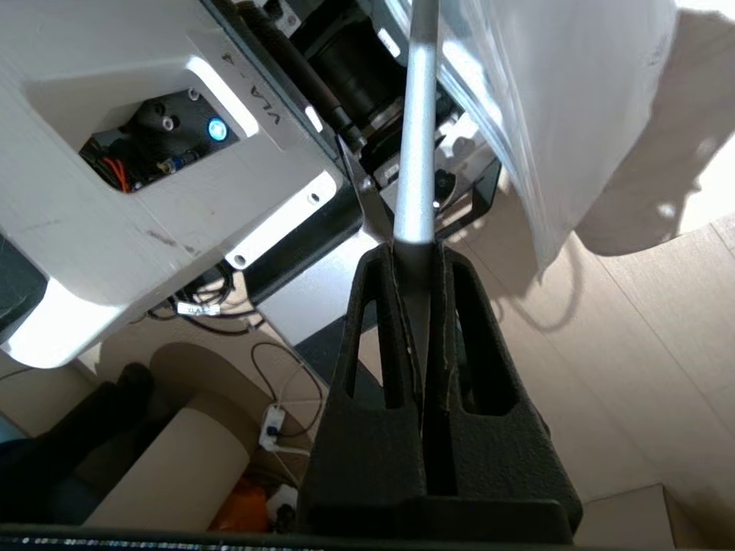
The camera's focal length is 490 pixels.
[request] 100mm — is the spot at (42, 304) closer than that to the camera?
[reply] No
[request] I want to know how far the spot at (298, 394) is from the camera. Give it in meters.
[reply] The spot at (298, 394) sits about 1.518m away.
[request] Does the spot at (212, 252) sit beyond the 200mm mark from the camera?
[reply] Yes
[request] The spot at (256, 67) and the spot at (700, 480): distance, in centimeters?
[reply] 138.4cm or so.
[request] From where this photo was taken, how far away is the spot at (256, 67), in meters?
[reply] Depth: 0.369m.
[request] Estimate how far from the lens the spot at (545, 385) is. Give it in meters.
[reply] It's 1.199m away.
